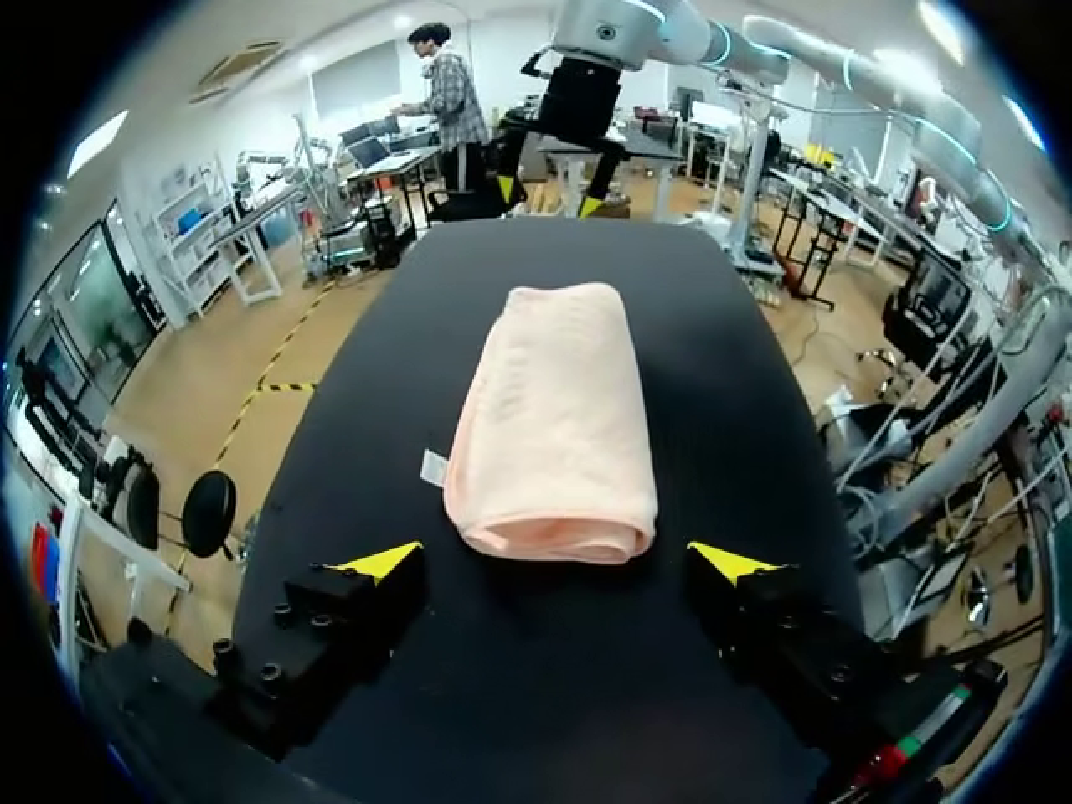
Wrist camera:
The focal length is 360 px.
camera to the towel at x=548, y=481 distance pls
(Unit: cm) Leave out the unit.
28.2

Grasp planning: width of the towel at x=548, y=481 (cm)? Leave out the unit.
18.8

